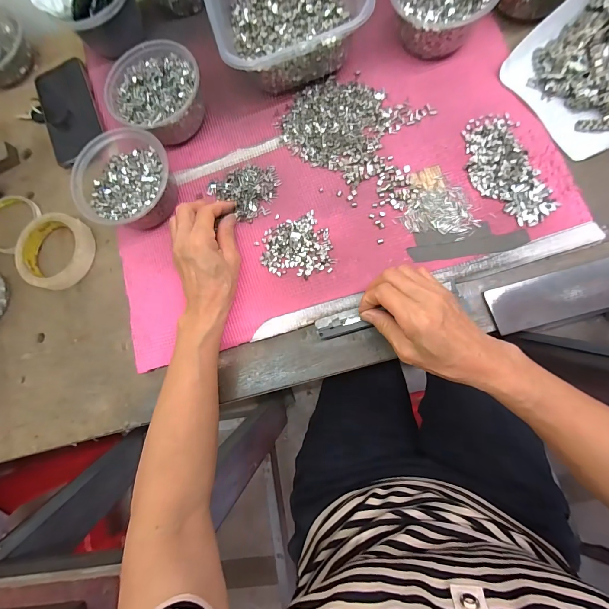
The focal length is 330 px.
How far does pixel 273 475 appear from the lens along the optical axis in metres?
0.864

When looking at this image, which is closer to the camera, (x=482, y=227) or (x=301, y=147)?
(x=482, y=227)

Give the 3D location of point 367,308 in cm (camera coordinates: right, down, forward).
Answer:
(6.2, 0.4, 32.6)

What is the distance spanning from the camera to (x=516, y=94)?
0.378m

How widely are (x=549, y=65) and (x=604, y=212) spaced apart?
17.6 centimetres

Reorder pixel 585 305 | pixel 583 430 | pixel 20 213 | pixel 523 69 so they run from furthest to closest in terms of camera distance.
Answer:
1. pixel 20 213
2. pixel 523 69
3. pixel 585 305
4. pixel 583 430

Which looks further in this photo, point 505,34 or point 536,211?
point 505,34

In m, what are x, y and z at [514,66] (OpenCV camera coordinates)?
(0.241, -0.272, 0.376)

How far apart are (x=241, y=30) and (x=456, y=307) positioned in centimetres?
43.1

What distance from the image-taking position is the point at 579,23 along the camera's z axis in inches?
14.44

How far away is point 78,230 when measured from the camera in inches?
16.66

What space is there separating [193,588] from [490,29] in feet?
2.128

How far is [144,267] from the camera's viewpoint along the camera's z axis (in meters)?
0.410

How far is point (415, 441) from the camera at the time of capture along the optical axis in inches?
21.94

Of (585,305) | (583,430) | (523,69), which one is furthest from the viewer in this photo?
(523,69)

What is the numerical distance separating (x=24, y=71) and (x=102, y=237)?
312 mm

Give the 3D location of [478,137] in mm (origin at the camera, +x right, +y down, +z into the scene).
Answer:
(197, -190, 373)

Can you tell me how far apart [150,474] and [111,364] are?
6.35 inches

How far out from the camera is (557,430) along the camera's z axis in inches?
10.72

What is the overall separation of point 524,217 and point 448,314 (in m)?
0.167

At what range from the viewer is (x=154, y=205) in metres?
0.368

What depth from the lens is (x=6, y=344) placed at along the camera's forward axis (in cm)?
43.3

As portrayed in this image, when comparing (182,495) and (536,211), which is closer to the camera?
(182,495)
